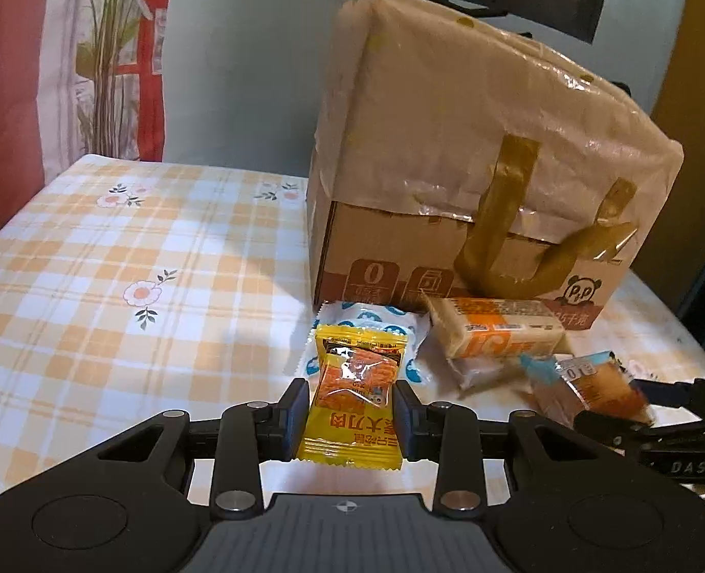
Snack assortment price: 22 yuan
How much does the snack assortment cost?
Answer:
22 yuan
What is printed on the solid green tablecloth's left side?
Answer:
It's not solid green; it's checked orange and white, with flowers.
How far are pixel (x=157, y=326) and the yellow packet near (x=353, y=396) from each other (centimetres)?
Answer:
16.4
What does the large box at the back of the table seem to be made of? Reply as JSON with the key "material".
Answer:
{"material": "cardboard"}
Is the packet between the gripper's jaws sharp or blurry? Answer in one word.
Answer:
Sharp
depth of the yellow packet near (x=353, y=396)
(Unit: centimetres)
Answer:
14.8
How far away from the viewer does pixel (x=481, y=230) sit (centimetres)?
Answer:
25.4
